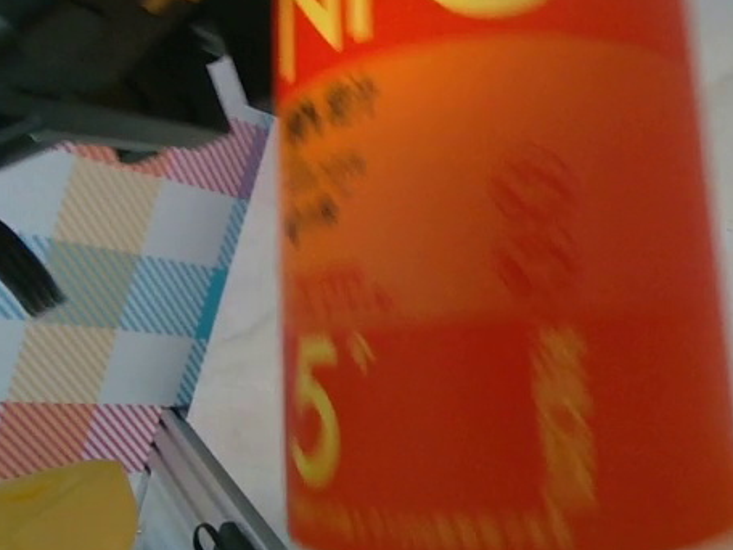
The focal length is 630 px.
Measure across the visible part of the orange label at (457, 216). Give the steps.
Real size ≈ 4.7 cm
Edges: (285, 221), (706, 211)
Apparent size = √((706 − 285)² + (221 − 211)²) = 421 px
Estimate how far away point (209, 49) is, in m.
0.141
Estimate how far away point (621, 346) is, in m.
0.060
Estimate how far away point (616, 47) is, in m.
0.065
